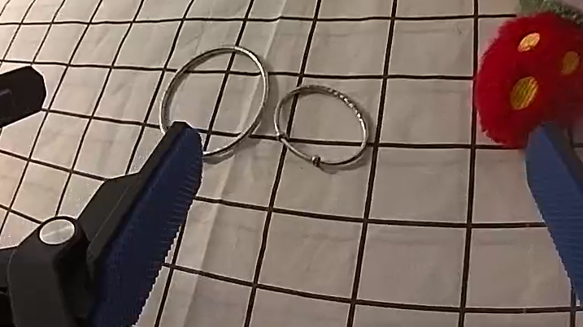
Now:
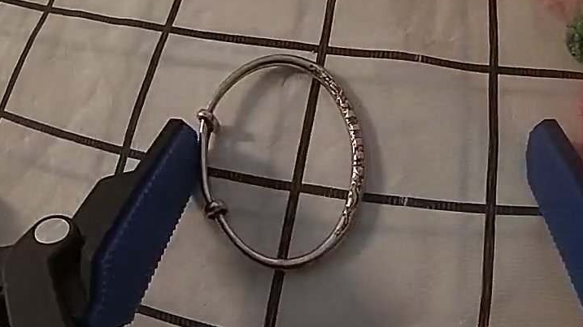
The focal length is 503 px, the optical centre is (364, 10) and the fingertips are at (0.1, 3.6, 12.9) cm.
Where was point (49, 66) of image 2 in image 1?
[327, 47]
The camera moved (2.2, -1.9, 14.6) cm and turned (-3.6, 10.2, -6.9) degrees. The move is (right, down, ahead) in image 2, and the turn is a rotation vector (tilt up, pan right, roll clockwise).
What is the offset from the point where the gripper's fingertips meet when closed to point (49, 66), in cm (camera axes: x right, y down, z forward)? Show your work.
In image 1: (327, 47)
Lens distortion: too large to triangulate
Estimated depth ≈ 12.7 cm
Right of the camera ≈ -9.4 cm
Down from the camera ≈ 1.7 cm
From the fingertips = (right, down, depth) - fingertips = (-9.4, 1.7, 12.7) - (0.1, 3.6, 12.9) = (-9.5, -1.9, -0.2) cm
Between the fingers? no
